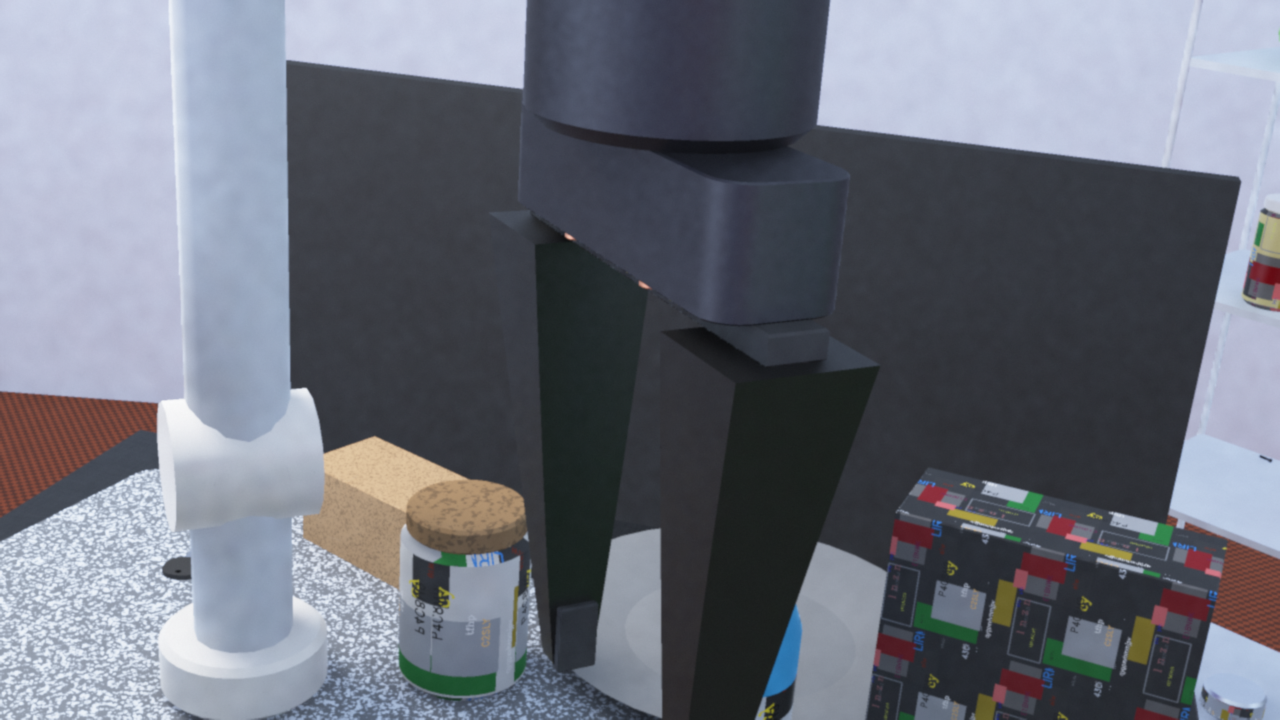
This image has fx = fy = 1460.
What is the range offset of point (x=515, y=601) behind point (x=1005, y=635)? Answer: 16.0 centimetres
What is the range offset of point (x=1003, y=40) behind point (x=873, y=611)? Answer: 225.8 centimetres
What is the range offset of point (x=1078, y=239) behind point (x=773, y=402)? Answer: 93.9 centimetres
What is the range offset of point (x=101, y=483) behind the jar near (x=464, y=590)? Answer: 26.5 centimetres
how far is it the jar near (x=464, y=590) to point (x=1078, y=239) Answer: 62.6 centimetres
